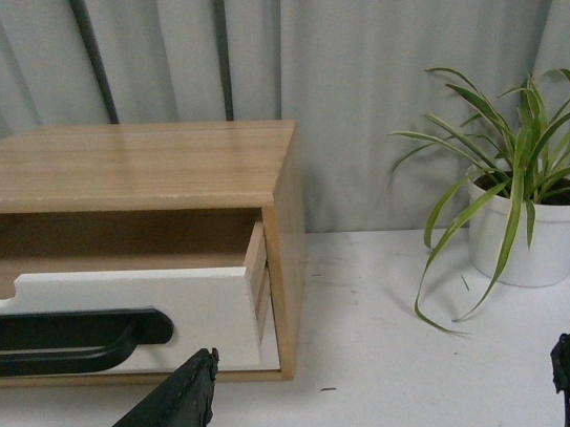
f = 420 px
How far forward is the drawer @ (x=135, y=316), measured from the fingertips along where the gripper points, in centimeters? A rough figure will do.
13 centimeters.

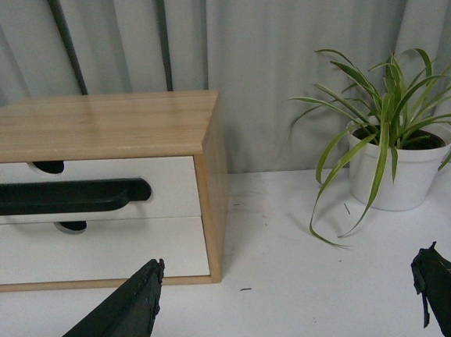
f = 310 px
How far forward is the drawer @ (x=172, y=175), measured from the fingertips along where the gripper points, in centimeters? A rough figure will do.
23 centimeters.

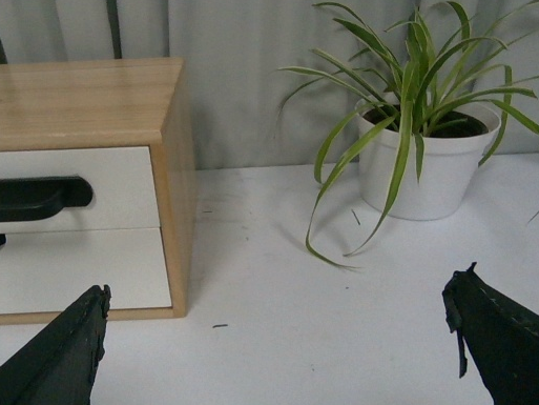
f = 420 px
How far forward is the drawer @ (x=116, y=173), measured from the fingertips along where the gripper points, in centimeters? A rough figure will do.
23 centimeters.

